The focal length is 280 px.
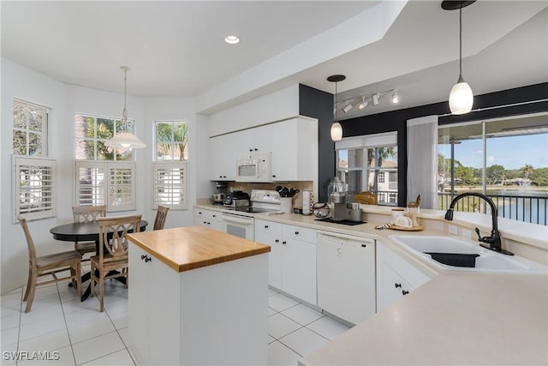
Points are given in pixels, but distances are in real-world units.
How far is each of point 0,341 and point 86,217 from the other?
1.89 meters

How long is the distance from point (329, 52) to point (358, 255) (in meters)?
1.97

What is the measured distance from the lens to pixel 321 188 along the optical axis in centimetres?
373

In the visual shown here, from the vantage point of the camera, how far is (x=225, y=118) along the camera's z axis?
15.7 feet

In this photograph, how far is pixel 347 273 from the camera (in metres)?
2.55

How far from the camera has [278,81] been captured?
3.41 metres

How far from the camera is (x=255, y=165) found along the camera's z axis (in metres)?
4.03

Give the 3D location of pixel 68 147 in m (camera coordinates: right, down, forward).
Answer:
(-3.27, -0.56, 4.40)

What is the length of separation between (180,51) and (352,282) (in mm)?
3165

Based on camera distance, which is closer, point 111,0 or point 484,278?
point 484,278

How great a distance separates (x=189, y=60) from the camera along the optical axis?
3.53 meters

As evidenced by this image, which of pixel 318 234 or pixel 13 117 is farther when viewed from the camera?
pixel 13 117

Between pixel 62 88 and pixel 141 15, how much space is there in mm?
2736

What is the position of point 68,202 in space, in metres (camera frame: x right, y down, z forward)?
(-3.24, 0.31, 4.36)

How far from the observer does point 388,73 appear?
3105mm

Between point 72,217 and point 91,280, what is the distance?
1746 millimetres

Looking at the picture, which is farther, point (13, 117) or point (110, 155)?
point (110, 155)

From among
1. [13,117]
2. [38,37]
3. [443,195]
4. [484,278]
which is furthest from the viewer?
[443,195]

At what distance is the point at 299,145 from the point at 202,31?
166 centimetres

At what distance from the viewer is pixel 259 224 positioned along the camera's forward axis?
3.54 m

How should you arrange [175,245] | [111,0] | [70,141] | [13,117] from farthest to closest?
[70,141] → [13,117] → [111,0] → [175,245]

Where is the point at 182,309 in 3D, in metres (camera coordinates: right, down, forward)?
(-0.49, 0.68, 1.49)

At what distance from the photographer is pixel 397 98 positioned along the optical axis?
461cm
